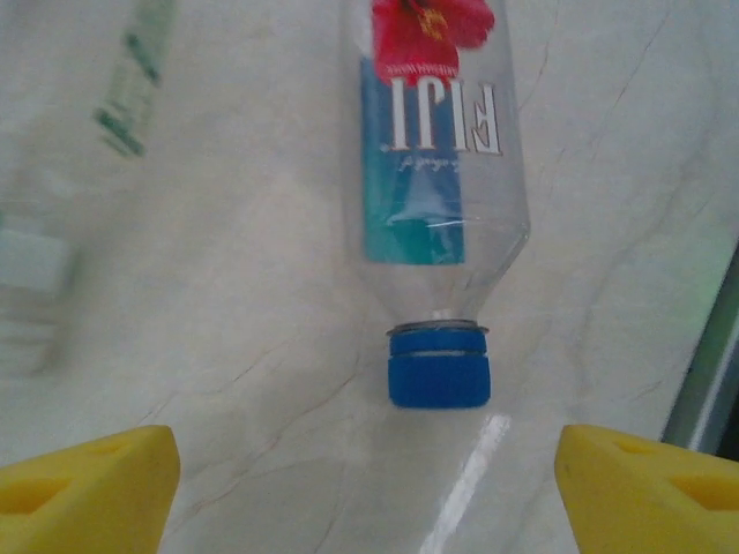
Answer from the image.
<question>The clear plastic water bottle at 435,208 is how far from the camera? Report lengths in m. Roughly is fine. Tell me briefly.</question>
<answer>The clear plastic water bottle at 435,208 is at a depth of 0.13 metres.</answer>
